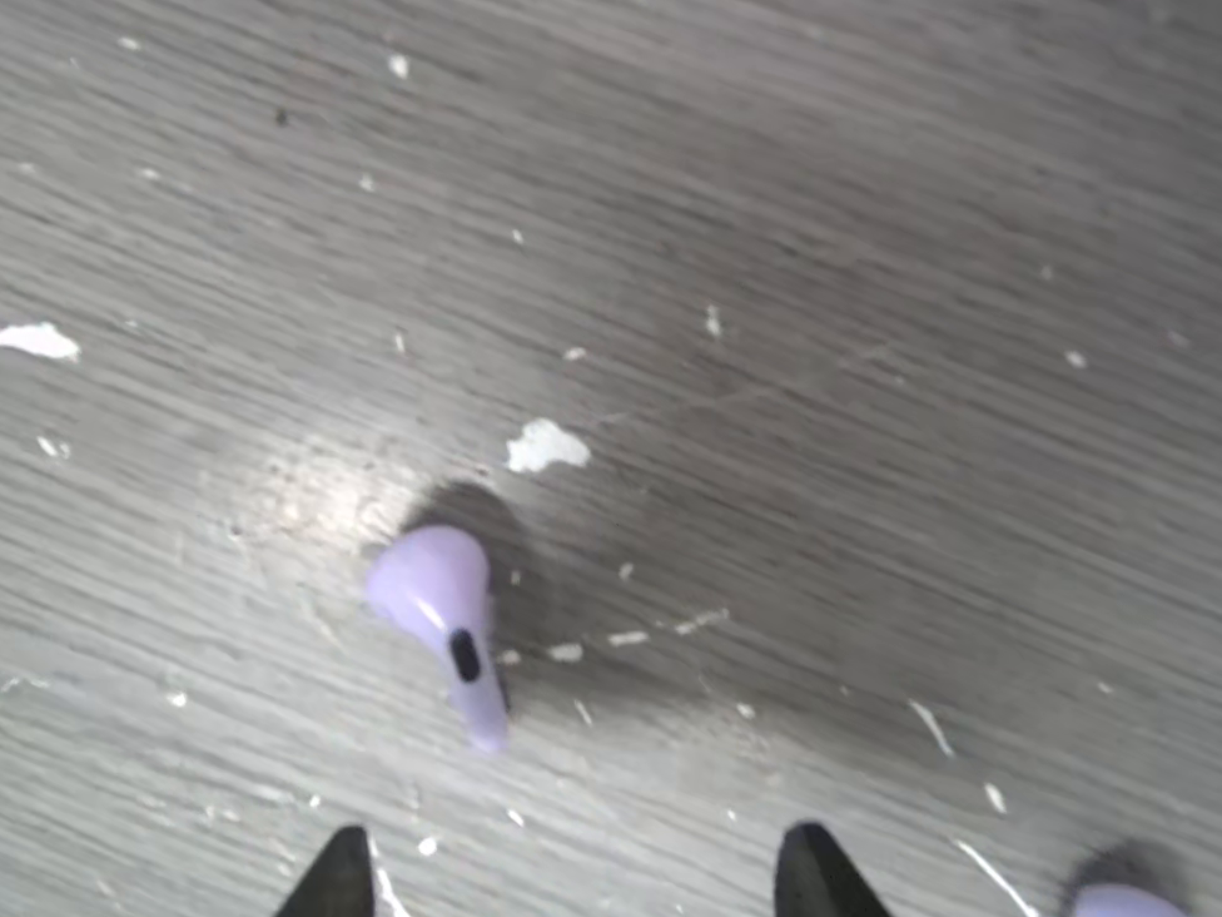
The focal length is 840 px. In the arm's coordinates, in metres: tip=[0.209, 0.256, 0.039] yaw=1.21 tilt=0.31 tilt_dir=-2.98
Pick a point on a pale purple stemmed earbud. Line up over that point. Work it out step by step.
Pale purple stemmed earbud: at (445, 624)
Spot straight below the gripper: (603, 721)
Offset right in the picture ≈ -0.019 m
Offset up in the picture ≈ 0.020 m
Picture right, in the arm's axes = (cos(yaw), sin(yaw)) = (cos(1.21), sin(1.21)) = (0.353, 0.936)
Picture up, in the arm's axes = (-sin(yaw), cos(yaw)) = (-0.936, 0.353)
Move = offset right × picture right + offset up × picture up = -0.019 × (0.353, 0.936) + 0.020 × (-0.936, 0.353) = (-0.025, -0.011) m
Goal = tip + move = (0.209, 0.256) + (-0.025, -0.011) = (0.184, 0.245) m
Distance to move = √((-0.025)² + (-0.011)²) = 0.027 m
Lined up before moving (within 0.02 m)? 0.027 ≥ 0.02, so no
